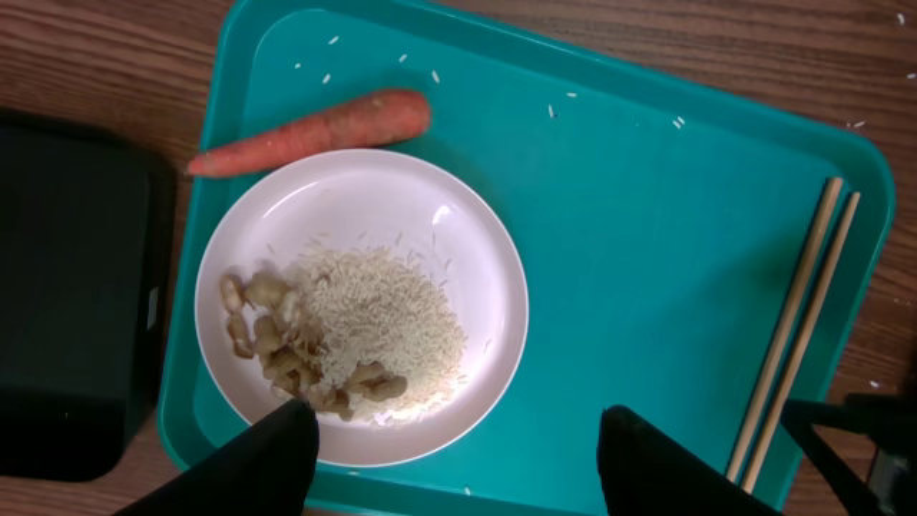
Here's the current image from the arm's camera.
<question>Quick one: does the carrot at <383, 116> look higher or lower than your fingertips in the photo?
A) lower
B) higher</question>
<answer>B</answer>
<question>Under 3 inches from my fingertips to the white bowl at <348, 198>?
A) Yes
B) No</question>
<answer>B</answer>
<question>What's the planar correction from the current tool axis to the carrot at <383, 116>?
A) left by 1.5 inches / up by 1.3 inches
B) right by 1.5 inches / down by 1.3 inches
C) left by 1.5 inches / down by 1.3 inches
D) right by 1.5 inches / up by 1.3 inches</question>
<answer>A</answer>
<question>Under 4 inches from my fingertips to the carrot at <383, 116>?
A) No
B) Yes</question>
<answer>A</answer>
